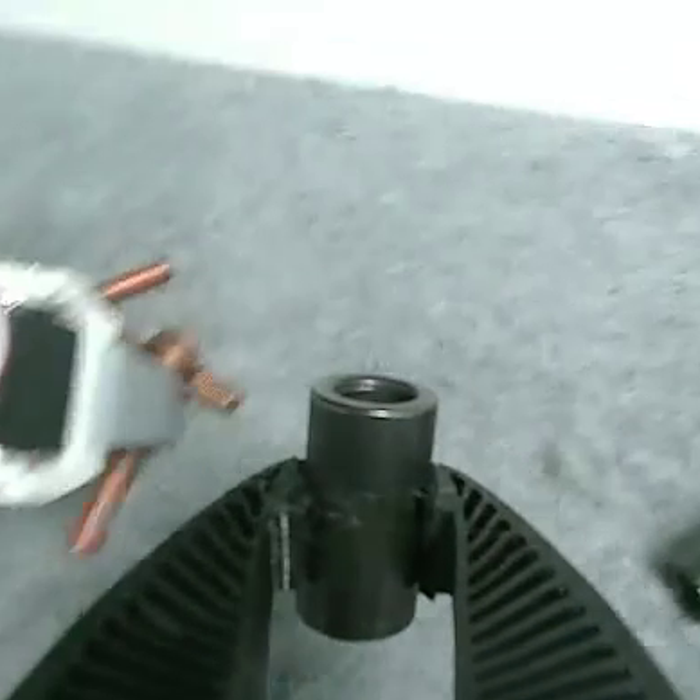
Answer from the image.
1. I'm curious how wide the black sleeve is. (Unit: inches) Return JSON.
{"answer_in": 0.7}
2. What's the span of the black sleeve along its longest direction (inches)? Return JSON.
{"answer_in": 1.6}
3. depth of the black sleeve
(Unit: inches) Return JSON.
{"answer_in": 4.4}
